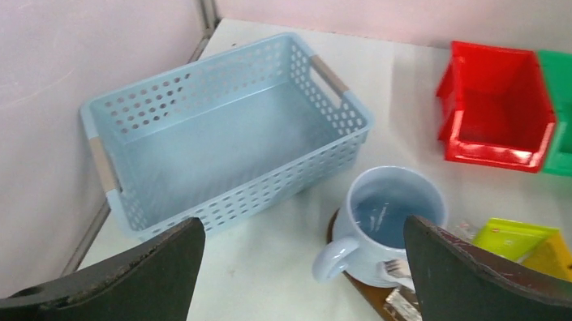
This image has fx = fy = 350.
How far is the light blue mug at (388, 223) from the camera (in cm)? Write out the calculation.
Real size ≈ 12.1 cm
Edge pixels: (361, 281), (414, 171)
Size in the image = √((414 - 361)² + (281 - 171)²) = 122 px
Distance = focal length · real size / size in the image = 350 · 12.1 / 122 = 34.7 cm
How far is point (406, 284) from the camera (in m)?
0.290
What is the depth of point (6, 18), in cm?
31.6
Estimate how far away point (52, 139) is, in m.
0.387
